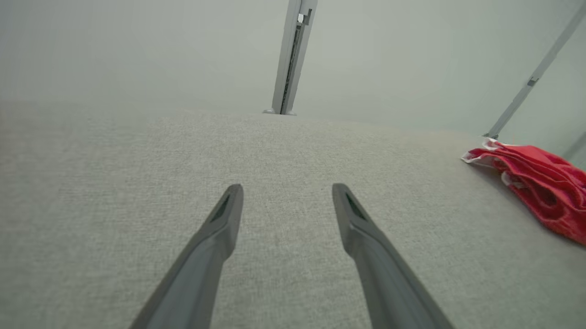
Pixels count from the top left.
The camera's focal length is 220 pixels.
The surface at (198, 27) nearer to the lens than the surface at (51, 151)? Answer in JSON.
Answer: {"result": false}
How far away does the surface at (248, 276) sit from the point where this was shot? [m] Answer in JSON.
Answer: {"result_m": 0.129}
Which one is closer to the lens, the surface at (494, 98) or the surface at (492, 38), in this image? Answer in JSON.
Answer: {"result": "surface at (492, 38)"}
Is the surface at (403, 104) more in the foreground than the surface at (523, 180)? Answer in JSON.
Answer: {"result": false}
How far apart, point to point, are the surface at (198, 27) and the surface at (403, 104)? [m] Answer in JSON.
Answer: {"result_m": 0.685}
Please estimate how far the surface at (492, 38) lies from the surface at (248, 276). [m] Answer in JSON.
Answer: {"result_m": 1.040}
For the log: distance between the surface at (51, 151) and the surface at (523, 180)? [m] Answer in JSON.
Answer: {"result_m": 0.503}
